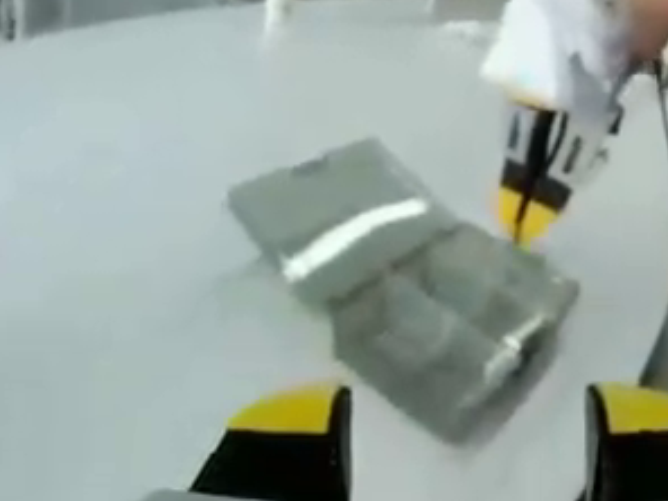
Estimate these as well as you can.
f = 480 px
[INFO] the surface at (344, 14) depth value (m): 1.195
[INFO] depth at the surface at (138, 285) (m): 0.373
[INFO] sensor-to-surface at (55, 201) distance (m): 0.443
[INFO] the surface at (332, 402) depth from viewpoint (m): 0.104
